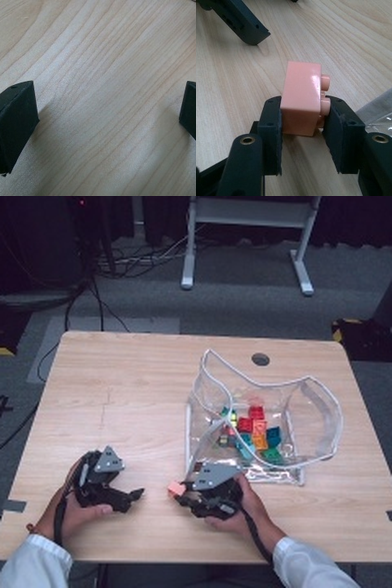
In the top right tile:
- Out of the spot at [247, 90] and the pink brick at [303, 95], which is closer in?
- The pink brick at [303, 95].
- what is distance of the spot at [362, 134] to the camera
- 7.0 centimetres.
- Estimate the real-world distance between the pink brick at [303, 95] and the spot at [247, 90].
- 5.9 centimetres.
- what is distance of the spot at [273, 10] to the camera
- 18.8 centimetres.
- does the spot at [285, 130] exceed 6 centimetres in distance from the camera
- Yes.
